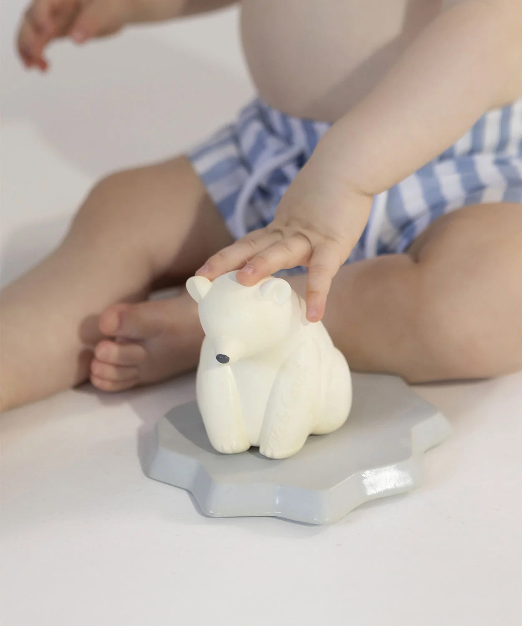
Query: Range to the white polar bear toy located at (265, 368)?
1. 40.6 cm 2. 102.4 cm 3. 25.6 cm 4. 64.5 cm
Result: 4
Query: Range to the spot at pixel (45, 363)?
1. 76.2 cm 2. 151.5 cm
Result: 1
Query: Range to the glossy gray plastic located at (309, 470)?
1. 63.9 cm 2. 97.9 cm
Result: 1
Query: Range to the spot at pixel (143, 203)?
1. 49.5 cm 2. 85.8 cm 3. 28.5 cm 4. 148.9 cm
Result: 2
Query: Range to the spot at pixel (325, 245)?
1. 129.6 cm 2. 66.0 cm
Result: 2
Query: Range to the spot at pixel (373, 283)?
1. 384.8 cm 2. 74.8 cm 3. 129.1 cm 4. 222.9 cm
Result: 2
